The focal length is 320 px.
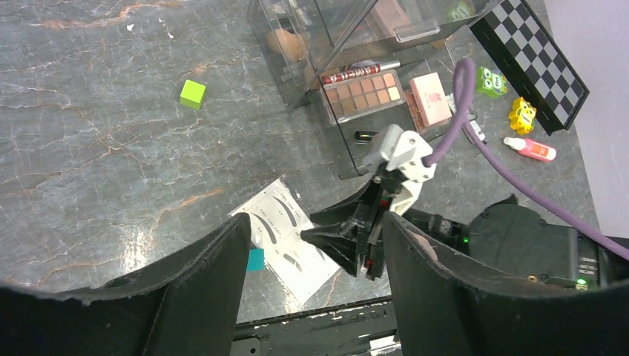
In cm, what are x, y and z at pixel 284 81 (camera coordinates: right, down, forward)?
(-5.0, -14.0, 45.8)

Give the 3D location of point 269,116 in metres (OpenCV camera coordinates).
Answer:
(-0.071, -0.089, 0.457)

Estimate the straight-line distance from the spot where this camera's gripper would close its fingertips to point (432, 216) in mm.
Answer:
185

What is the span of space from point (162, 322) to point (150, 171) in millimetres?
364

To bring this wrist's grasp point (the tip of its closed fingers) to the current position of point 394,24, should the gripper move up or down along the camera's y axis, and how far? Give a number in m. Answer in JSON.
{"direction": "up", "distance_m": 0.182}

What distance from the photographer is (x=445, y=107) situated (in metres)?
0.49

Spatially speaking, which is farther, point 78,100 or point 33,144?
point 78,100

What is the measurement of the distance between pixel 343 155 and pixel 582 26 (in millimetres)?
778

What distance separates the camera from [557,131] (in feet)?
2.35

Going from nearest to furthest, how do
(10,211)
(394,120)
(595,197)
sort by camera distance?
(10,211) < (394,120) < (595,197)

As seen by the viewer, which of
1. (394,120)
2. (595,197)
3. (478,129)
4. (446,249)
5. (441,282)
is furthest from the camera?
(595,197)

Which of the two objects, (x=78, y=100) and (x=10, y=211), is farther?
(x=78, y=100)

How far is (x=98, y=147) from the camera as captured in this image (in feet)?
1.21

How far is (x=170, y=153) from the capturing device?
39.7cm

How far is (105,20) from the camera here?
0.40 m

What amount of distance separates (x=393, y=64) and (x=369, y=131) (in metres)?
0.10

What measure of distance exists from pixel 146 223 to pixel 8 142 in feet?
0.53

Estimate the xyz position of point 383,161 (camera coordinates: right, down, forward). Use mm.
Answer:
(48, -13, 240)

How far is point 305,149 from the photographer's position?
0.47m

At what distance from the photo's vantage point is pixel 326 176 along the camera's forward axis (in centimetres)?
47.3

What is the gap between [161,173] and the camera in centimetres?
38.8

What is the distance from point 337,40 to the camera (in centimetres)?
30.9

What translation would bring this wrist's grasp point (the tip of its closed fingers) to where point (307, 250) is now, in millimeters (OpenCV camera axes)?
(-14, 79, 289)

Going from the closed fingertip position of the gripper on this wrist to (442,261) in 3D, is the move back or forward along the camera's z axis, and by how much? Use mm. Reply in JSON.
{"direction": "back", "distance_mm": 62}

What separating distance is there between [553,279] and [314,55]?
0.29 meters

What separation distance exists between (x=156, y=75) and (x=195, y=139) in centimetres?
9.6

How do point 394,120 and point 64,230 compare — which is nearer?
point 64,230
